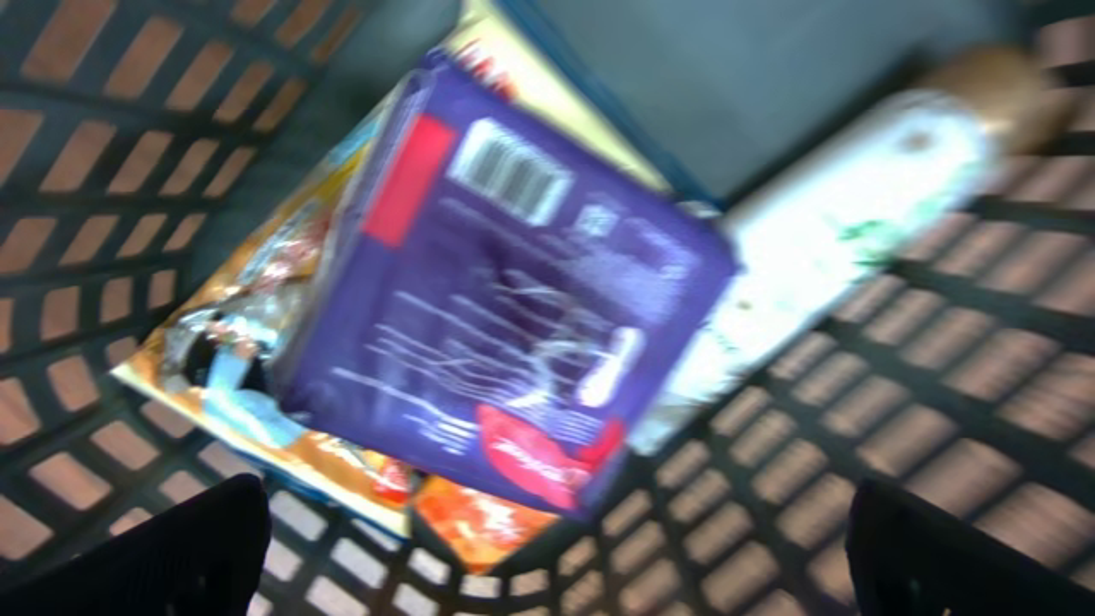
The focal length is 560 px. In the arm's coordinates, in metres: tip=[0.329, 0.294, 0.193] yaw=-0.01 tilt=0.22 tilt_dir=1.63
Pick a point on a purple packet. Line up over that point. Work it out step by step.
Purple packet: pixel (526, 281)
Spot straight below the gripper: (550, 346)
Error right in the picture ~ -0.008 m
Error up in the picture ~ 0.022 m
Picture right, in the arm's axes = (cos(yaw), sin(yaw)) = (cos(-0.01), sin(-0.01)) = (1.000, -0.010)
Picture up, in the arm's axes = (-sin(yaw), cos(yaw)) = (0.010, 1.000)
Move = error right * picture right + error up * picture up = -0.008 * (1.000, -0.010) + 0.022 * (0.010, 1.000) = (-0.008, 0.022) m
Target = tip + move = (0.329, 0.294) + (-0.008, 0.022) = (0.321, 0.316) m
Distance to move = sqrt((-0.008)**2 + 0.022**2) = 0.023 m
Lined up before the move (within 0.02 m)? 0.023 >= 0.02, so no
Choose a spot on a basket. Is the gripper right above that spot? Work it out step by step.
Basket: pixel (926, 394)
Spot straight below the gripper: (550, 346)
Error right in the picture ~ 0.128 m
Error up in the picture ~ -0.016 m
Picture right, in the arm's axes = (cos(yaw), sin(yaw)) = (cos(-0.01), sin(-0.01)) = (1.000, -0.010)
Picture up, in the arm's axes = (-sin(yaw), cos(yaw)) = (0.010, 1.000)
Move = error right * picture right + error up * picture up = 0.128 * (1.000, -0.010) + (-0.016) * (0.010, 1.000) = (0.128, -0.017) m
Target = tip + move = (0.329, 0.294) + (0.128, -0.017) = (0.457, 0.277) m
Distance to move = sqrt(0.128**2 + (-0.017)**2) = 0.129 m
Lined up (within 0.02 m)? 0.129 >= 0.02, so no
